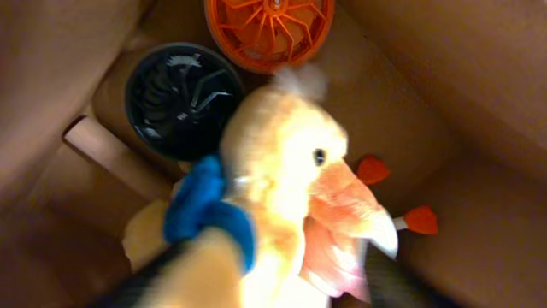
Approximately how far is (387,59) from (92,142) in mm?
161

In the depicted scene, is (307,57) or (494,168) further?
(494,168)

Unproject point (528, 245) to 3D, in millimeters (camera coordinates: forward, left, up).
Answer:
(122, -113, -41)

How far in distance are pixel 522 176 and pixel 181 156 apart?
16.9 cm

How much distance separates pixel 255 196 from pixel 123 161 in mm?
87

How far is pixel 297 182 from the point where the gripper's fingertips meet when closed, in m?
0.032

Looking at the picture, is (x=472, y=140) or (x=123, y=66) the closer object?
(x=123, y=66)

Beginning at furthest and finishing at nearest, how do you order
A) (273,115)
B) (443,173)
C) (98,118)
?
(443,173)
(98,118)
(273,115)

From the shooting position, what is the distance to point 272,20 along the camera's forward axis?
0.113 m

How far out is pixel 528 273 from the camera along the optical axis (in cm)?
11.7

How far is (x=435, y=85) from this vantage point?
130 millimetres

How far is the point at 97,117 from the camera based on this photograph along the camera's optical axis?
14.1 centimetres

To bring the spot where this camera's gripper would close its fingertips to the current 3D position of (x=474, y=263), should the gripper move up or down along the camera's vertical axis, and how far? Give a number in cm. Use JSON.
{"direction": "down", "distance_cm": 1.9}

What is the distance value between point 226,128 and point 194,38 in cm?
4.9

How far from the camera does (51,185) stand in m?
0.152

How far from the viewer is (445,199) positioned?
0.164m

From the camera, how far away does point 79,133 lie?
14.1 cm

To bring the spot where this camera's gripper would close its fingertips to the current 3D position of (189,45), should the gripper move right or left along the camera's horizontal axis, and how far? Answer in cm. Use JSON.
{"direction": "left", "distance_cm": 3.5}

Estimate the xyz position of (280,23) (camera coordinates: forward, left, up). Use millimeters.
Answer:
(114, -2, 54)

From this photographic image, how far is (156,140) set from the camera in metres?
0.125

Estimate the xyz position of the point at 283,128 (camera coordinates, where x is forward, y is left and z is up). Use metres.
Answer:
(0.113, -0.003, 0.011)

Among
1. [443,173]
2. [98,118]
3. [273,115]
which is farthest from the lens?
[443,173]

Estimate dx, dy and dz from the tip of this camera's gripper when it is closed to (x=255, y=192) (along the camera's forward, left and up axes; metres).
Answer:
(0.015, 0.007, 0.019)

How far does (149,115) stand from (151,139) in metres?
0.011

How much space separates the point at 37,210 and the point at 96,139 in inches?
2.31

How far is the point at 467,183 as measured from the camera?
0.161 m

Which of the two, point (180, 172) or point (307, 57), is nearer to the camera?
point (307, 57)
